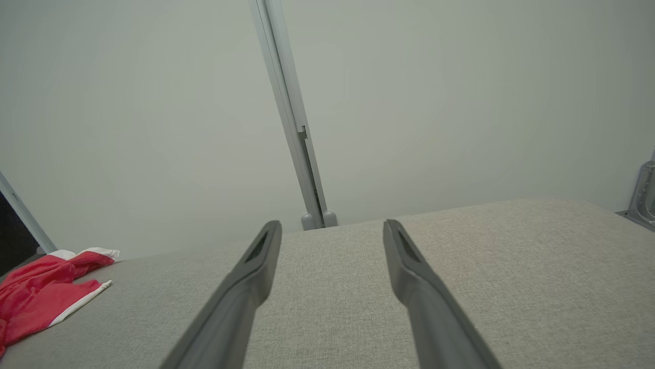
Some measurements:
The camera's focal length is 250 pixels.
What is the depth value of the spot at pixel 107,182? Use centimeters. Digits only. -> 80.3
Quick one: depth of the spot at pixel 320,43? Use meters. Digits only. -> 0.601
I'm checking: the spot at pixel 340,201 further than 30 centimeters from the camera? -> Yes.
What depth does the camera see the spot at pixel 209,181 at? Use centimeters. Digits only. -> 78.5
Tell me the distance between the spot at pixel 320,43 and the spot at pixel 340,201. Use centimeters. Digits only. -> 42.5
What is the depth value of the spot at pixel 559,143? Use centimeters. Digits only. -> 67.0
